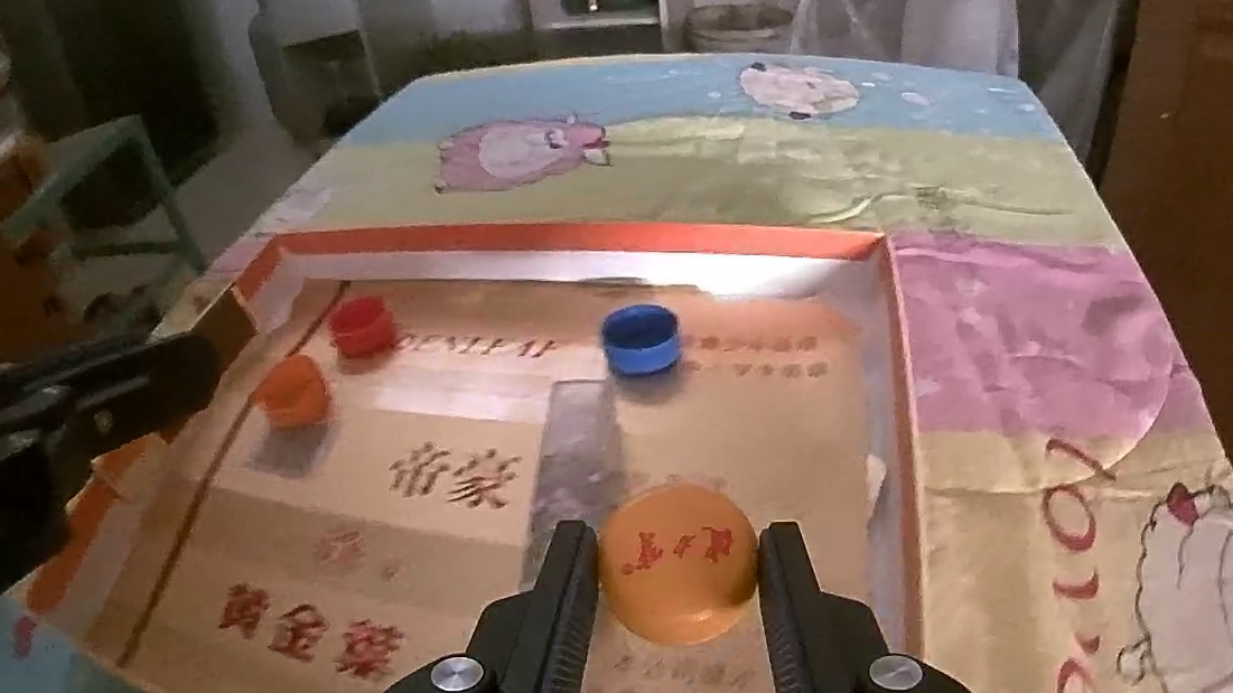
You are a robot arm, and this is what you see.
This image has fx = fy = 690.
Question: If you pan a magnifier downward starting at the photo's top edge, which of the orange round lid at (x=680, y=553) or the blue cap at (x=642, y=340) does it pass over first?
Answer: the blue cap

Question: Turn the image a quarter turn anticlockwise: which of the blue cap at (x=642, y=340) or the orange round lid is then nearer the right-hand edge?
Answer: the orange round lid

